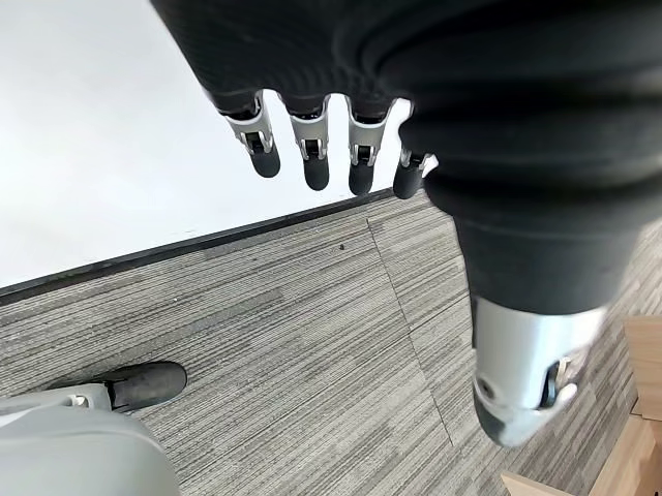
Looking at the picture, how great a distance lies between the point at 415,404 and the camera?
703 mm

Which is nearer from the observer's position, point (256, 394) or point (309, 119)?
point (309, 119)

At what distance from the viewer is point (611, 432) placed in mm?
1110

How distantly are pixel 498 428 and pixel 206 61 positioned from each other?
0.110m

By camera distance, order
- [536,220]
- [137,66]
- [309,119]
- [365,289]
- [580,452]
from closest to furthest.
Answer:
[536,220]
[309,119]
[137,66]
[365,289]
[580,452]

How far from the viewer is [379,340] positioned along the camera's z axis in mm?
684

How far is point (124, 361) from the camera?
1.620 ft

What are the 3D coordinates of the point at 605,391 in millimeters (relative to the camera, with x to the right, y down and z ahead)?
(921, 430, 1116)

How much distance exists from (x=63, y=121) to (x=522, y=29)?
0.782ft

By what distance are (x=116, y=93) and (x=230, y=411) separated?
49.3cm

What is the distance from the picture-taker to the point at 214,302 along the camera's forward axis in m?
0.552

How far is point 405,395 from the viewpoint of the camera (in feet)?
2.281

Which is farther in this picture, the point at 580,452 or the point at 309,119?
the point at 580,452

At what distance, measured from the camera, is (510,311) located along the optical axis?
2.54 inches

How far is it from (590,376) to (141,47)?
137.6cm

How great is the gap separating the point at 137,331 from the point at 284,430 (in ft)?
0.978

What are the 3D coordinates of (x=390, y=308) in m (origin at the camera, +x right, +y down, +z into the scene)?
(0.115, 0.092, 0.708)

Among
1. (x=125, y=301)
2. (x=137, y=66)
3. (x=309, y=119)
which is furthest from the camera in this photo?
(x=125, y=301)

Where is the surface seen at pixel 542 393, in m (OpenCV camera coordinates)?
(0.045, 0.028, 0.071)

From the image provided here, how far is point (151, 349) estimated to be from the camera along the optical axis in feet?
1.668

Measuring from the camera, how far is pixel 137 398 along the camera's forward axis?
48.2 centimetres

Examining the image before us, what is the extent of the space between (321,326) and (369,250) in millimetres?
197

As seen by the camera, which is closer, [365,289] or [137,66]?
[137,66]
